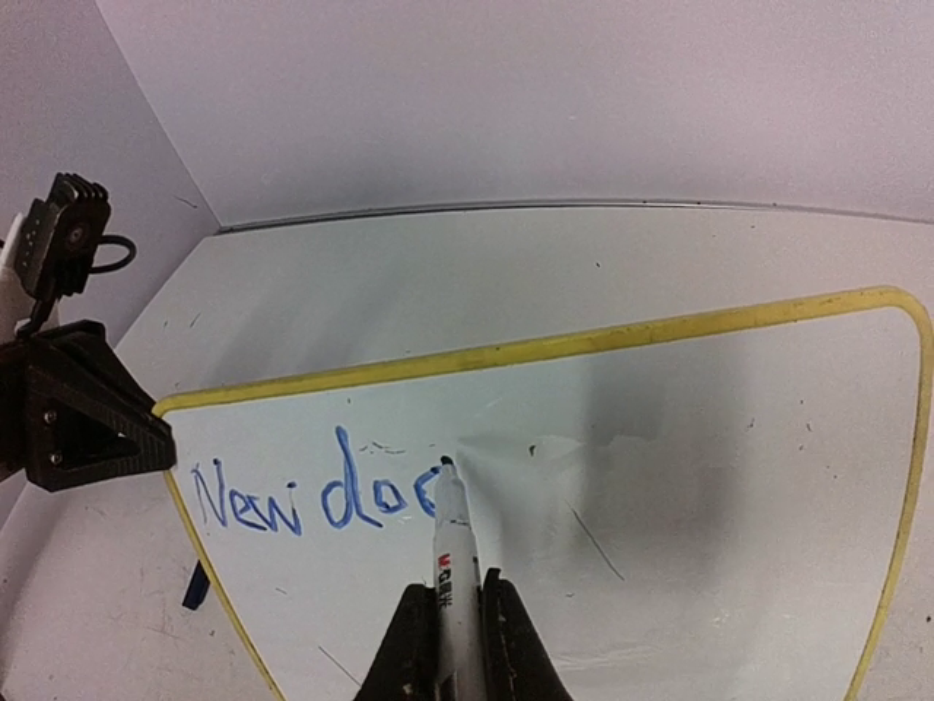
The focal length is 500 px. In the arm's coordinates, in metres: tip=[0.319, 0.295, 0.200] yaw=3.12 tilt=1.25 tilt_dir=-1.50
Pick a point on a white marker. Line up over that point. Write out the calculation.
White marker: at (461, 682)
Where the gripper would land: (559, 692)
Offset right in the picture ≈ 0.005 m (as if seen from straight overhead; perspective puts the point's pixel left of the landing spot)
Offset up in the picture ≈ -0.019 m
Picture right, in the arm's axes = (cos(yaw), sin(yaw)) = (cos(3.12), sin(3.12)) = (-1.000, 0.022)
Picture up, in the arm's axes = (-sin(yaw), cos(yaw)) = (-0.022, -1.000)
Move = offset right × picture right + offset up × picture up = 0.005 × (-1.000, 0.022) + (-0.019) × (-0.022, -1.000) = (-0.005, 0.019) m
Target = tip + move = (0.319, 0.295) + (-0.005, 0.019) = (0.314, 0.314) m
Length of the move = √((-0.005)² + 0.019²) = 0.01965 m
Already lined up (within 0.02 m)? 0.01965 < 0.02, so yes
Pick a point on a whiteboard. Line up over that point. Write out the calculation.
Whiteboard: at (689, 495)
Where the gripper would land: (559, 692)
Offset right in the picture ≈ 0.060 m
Offset up in the picture ≈ 0.038 m
Picture right, in the arm's axes = (cos(yaw), sin(yaw)) = (cos(3.12), sin(3.12)) = (-1.000, 0.022)
Picture up, in the arm's axes = (-sin(yaw), cos(yaw)) = (-0.022, -1.000)
Move = offset right × picture right + offset up × picture up = 0.060 × (-1.000, 0.022) + 0.038 × (-0.022, -1.000) = (-0.061, -0.037) m
Target = tip + move = (0.319, 0.295) + (-0.061, -0.037) = (0.258, 0.258) m
Length of the move = √((-0.061)² + (-0.037)²) = 0.071 m
Already lined up (within 0.02 m)? 0.071 ≥ 0.02, so no
